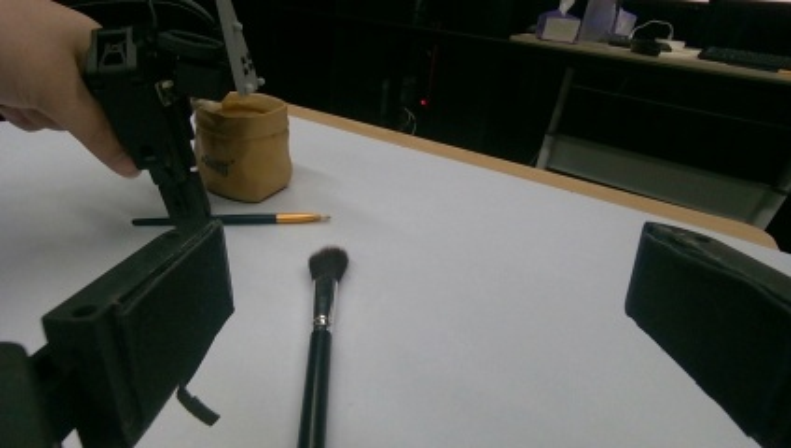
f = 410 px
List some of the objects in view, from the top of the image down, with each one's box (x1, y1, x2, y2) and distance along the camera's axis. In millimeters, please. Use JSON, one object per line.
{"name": "tissue box", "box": [535, 9, 580, 43], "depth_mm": 1111}
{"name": "black keyboard", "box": [698, 47, 791, 71], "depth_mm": 1043}
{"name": "brown paper bag", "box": [194, 91, 293, 202], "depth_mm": 324}
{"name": "thin paintbrush", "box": [132, 213, 330, 226], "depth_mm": 326}
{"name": "black makeup brush", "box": [298, 246, 349, 448], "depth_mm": 261}

